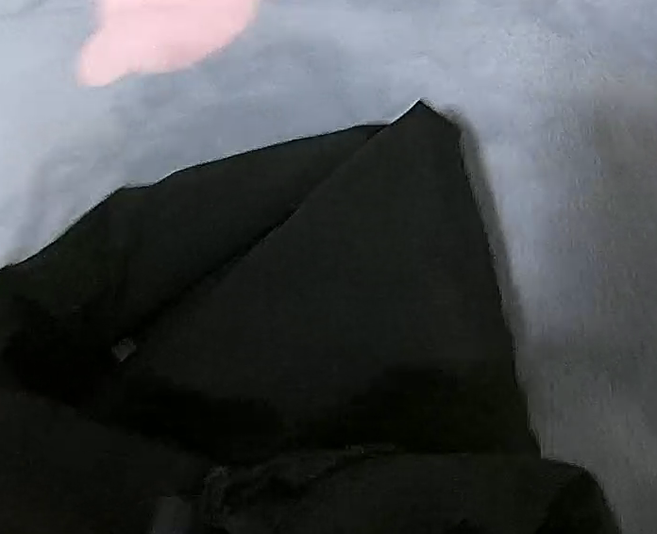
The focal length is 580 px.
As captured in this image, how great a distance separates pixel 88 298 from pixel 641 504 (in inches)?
8.37

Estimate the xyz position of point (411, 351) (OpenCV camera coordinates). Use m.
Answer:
(0.026, 0.026, 0.183)

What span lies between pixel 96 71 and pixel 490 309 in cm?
24.4

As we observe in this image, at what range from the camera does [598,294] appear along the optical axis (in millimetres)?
165

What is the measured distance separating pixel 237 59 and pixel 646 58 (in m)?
0.167

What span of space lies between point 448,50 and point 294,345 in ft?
0.393

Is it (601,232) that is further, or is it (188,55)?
(188,55)

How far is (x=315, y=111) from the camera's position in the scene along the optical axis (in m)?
0.224

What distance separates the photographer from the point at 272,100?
234mm

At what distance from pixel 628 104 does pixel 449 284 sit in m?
0.086

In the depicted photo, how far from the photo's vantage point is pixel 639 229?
16.2 centimetres

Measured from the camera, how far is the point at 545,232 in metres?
0.177

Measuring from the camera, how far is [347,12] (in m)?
0.223

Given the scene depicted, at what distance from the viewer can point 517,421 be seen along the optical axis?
164mm

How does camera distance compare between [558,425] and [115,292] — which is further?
[115,292]

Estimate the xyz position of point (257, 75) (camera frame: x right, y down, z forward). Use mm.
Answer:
(-28, -83, 241)

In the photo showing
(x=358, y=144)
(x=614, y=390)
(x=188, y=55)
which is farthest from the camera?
(x=188, y=55)

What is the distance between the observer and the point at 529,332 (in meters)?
0.175

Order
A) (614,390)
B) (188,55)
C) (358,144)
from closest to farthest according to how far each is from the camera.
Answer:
(614,390) → (358,144) → (188,55)

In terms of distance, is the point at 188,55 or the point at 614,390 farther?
the point at 188,55

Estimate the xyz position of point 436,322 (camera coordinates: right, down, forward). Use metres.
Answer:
(0.034, 0.017, 0.183)

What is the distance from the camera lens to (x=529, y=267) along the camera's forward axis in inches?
6.99

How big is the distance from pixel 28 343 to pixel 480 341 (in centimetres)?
17.4
